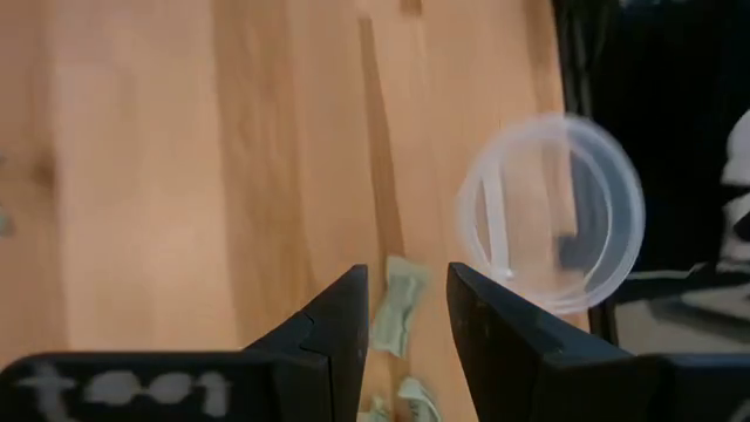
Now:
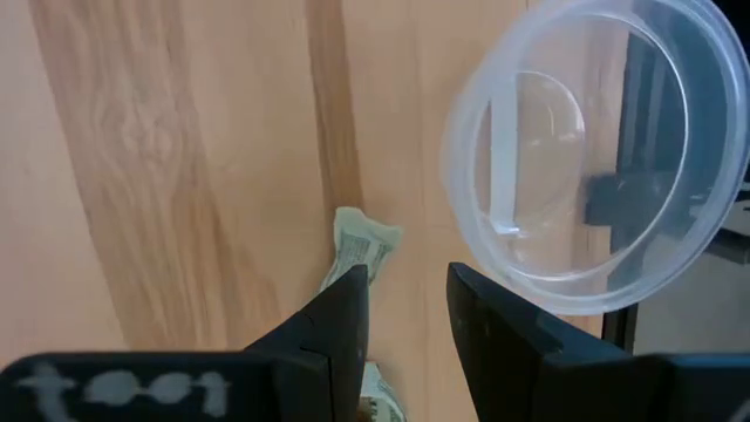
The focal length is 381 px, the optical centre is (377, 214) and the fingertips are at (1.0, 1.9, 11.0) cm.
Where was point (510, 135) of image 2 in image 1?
[499, 207]
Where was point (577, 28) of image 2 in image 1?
[535, 146]
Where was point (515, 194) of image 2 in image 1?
[507, 247]
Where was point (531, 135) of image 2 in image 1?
[513, 208]
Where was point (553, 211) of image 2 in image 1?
[537, 260]
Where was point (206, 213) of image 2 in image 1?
[302, 261]
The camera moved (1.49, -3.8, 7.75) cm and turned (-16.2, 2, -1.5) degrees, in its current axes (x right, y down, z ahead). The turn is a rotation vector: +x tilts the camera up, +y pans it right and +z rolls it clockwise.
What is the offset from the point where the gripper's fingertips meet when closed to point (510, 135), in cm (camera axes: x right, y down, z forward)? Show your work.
Match in image 1: (499, 207)
Lens distortion: small
Without the rotation = (499, 207) rotated by (16.2, -2, 1.5) degrees = (491, 100)
Shift in y = 100 − 135 = -35 px
Pixels from centre = 100 − 214 = -114 px
Depth = (focal length × move down − pixels from centre × move ahead) ÷ shift = (381 × (-3.8) − (-114) × 7.75) ÷ (-35) = (-1447.8 − (-883.5)) ÷ (-35) = -564.3 ÷ (-35) = 16.1 cm
Right of the camera = (x − centre x) × depth ÷ focal length = (510 − 377) × 16.1 ÷ 381 = 5.6 cm
Down from the camera = (y − centre y) × depth ÷ focal length = (135 − 214) × 16.1 ÷ 381 = -3.3 cm
From the fingertips = (right, down, depth) − fingertips = (5.6, -3.3, 16.1) − (1.0, 1.9, 11.0) = (4.6, -5.2, 5.1) cm
Would the fingertips close on that exact spot? no
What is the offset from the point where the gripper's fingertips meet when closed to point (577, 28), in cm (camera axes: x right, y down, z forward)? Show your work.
Match in image 1: (535, 146)
Lens distortion: small
Without the rotation = (535, 146) rotated by (16.2, -2, 1.5) degrees = (537, 32)
Shift in x = 537 − 577 = -40 px
Pixels from centre = 537 − 377 = 160 px
Depth = (focal length × move right − pixels from centre × move ahead) ÷ shift = (381 × 1.49 − 160 × 7.75) ÷ (-40) = (567.69 − 1240) ÷ (-40) = -672.31 ÷ (-40) = 16.8 cm
Right of the camera = (x − centre x) × depth ÷ focal length = (577 − 377) × 16.8 ÷ 381 = 8.8 cm
Down from the camera = (y − centre y) × depth ÷ focal length = (28 − 214) × 16.8 ÷ 381 = -8.2 cm
From the fingertips = (right, down, depth) − fingertips = (8.8, -8.2, 16.8) − (1.0, 1.9, 11.0) = (7.8, -10.1, 5.8) cm
Would the fingertips close on that exact spot? no
